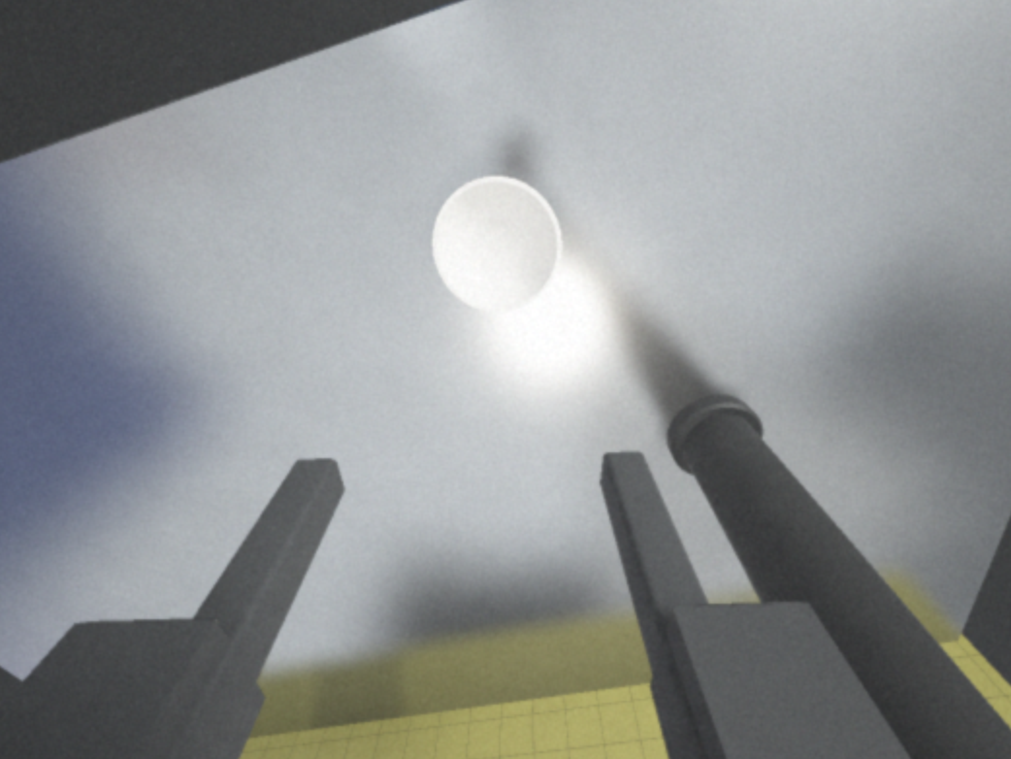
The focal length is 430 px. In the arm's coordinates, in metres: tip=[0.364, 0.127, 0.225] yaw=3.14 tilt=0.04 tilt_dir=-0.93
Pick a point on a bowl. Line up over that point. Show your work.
Bowl: at (497, 243)
Spot straight below the gripper: (504, 253)
Error right in the image ≈ -0.005 m
Error up in the image ≈ 0.008 m
Image right, in the arm's axes = (cos(yaw), sin(yaw)) = (cos(3.14), sin(3.14)) = (-1.000, 0.002)
Image up, in the arm's axes = (-sin(yaw), cos(yaw)) = (-0.002, -1.000)
Move = error right × image right + error up × image up = -0.005 × (-1.000, 0.002) + 0.008 × (-0.002, -1.000) = (0.005, -0.008) m
Goal = tip + move = (0.364, 0.127) + (0.005, -0.008) = (0.369, 0.119) m
Length of the move = √(0.005² + (-0.008)²) = 0.009 m
Lined up before the move (within 0.02 m)? 0.009 < 0.02, so yes
